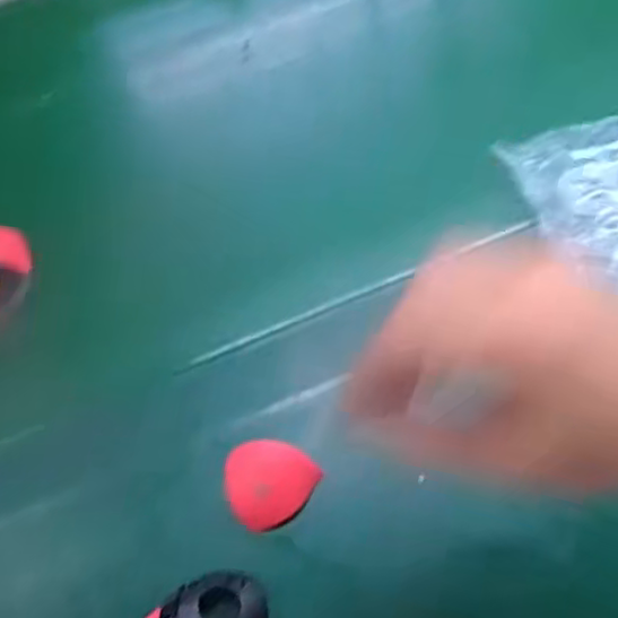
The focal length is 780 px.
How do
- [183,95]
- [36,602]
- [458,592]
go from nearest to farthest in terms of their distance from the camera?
[458,592], [36,602], [183,95]

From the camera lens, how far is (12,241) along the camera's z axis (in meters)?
0.626

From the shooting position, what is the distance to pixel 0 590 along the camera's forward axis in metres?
0.557

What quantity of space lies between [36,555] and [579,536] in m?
0.378

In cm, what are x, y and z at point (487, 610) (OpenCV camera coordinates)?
(11.5, 19.4, 48.7)

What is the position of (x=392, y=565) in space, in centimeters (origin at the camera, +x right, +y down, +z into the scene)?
(5.4, 16.6, 49.6)

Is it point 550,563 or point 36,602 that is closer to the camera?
point 550,563

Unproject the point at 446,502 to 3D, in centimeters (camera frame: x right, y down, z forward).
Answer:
(9.0, 12.6, 49.8)

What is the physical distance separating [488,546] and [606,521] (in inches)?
3.03

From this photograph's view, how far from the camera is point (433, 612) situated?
1.596 ft

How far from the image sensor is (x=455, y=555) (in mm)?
490

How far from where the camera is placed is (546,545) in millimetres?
488

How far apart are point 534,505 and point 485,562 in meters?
0.048

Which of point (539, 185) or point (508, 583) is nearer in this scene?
point (508, 583)

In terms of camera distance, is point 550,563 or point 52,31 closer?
point 550,563

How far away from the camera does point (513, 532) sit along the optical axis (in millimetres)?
488

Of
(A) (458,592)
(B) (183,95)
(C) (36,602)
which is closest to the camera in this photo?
(A) (458,592)

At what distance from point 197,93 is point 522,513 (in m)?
0.436

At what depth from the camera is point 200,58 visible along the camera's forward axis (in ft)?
2.246

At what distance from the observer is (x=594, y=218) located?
0.546 meters

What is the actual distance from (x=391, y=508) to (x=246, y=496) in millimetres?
95

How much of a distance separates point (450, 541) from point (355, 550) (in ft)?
0.203

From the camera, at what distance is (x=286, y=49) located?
669 millimetres
